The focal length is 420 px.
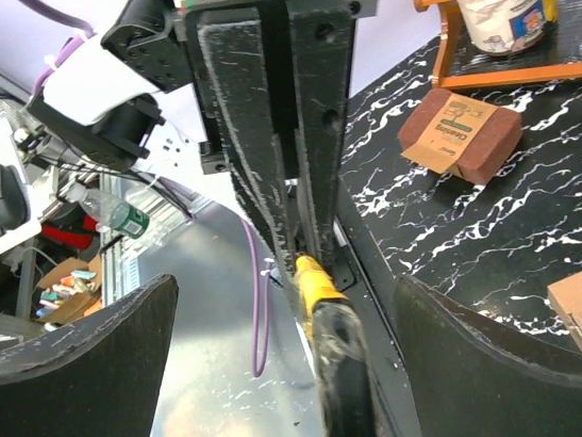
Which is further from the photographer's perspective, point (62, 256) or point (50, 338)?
point (62, 256)

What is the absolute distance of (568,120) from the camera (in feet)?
1.888

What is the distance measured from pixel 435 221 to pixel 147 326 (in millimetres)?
564

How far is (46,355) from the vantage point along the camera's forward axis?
0.249ft

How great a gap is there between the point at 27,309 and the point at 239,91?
2669 millimetres

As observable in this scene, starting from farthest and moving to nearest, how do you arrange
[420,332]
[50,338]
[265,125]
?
[265,125], [420,332], [50,338]

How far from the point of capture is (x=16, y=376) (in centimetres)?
6.1

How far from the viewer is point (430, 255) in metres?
0.598

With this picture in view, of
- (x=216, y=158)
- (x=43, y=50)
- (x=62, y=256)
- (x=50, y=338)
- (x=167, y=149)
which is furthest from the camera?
(x=62, y=256)

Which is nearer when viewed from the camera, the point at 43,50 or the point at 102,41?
the point at 102,41

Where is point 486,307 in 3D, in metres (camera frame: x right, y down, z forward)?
(0.250, 0.114, 0.527)

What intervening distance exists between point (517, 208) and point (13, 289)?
9.988ft

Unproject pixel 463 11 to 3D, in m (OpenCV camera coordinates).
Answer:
(0.255, -0.306, 0.617)

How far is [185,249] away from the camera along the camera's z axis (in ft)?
2.928

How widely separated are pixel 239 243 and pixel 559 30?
0.636 metres

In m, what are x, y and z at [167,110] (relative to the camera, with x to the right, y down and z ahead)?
(-0.228, -0.199, 0.771)

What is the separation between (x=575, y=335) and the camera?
0.442 metres

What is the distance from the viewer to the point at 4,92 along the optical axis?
2.233ft

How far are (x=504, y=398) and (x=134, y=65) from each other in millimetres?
301

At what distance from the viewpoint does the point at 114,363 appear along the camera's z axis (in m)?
0.092

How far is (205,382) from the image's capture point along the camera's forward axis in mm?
712

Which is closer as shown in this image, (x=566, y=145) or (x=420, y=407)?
(x=420, y=407)

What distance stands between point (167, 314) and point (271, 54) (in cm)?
10.6
